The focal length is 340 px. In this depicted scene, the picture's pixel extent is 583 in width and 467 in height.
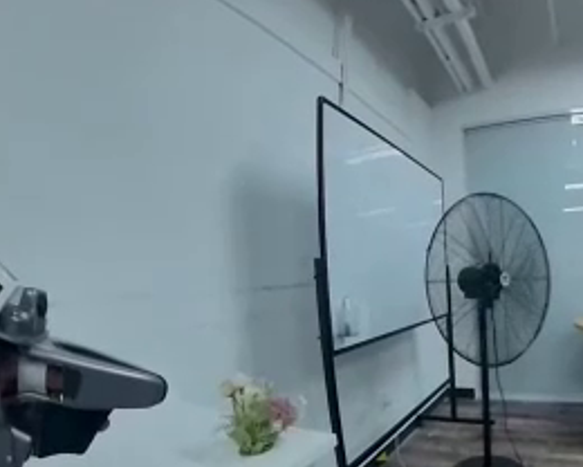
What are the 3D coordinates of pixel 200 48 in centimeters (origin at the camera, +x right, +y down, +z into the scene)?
(-35.8, -65.5, 127.1)

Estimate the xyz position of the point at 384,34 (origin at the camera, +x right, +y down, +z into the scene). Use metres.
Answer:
(0.562, -1.486, 2.377)

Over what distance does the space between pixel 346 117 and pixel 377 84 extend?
1079mm

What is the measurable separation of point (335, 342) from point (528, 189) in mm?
2158

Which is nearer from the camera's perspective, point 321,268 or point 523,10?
point 321,268

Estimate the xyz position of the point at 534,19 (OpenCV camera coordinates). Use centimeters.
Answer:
(188.9, -207.4, 233.5)

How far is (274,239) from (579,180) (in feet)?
7.52

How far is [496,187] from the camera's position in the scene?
2.43m

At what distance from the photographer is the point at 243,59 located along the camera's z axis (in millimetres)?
1413

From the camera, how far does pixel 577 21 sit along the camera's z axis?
6.775ft

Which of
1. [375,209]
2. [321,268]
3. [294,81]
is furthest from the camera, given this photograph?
[294,81]

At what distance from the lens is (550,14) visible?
1.93 metres

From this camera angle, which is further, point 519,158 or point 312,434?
point 519,158

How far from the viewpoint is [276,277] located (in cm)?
140.0

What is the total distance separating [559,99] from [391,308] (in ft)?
7.67

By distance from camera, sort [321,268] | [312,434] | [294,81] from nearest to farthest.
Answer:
[312,434] < [321,268] < [294,81]

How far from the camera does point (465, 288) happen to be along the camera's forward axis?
134.8 centimetres

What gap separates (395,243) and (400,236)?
0.06 metres

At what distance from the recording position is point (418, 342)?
2190 mm

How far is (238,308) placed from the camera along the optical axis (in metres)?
1.24

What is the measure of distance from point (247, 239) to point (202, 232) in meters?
0.18

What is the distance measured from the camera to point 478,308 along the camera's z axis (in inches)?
51.32
